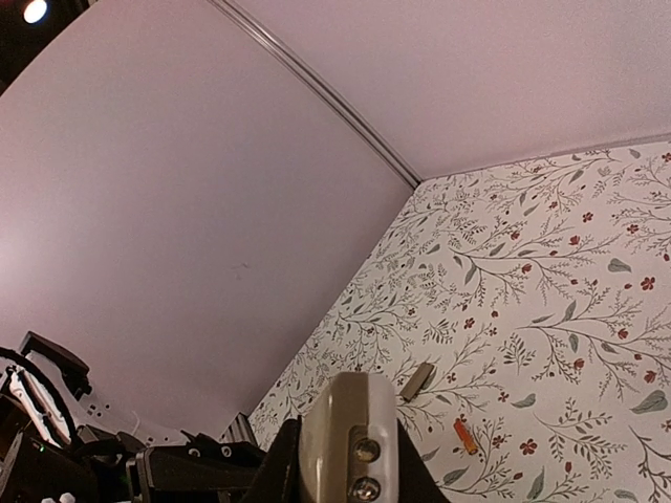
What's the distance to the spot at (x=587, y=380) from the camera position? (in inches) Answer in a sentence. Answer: Looking through the camera, the spot at (x=587, y=380) is about 10.3 inches away.
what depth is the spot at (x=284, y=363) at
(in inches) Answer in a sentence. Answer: The range from the camera to the spot at (x=284, y=363) is 31.8 inches.
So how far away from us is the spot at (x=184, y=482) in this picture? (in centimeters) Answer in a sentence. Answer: From the viewpoint of this photo, the spot at (x=184, y=482) is 12.5 centimeters away.
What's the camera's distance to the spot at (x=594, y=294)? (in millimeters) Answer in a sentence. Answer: Relative to the camera, the spot at (x=594, y=294) sits at a depth of 313 millimeters.
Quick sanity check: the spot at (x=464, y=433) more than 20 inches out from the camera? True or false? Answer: False
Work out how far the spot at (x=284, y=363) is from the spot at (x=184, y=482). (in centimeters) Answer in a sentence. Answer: The vector from the spot at (x=284, y=363) to the spot at (x=184, y=482) has a length of 70.4 centimeters.
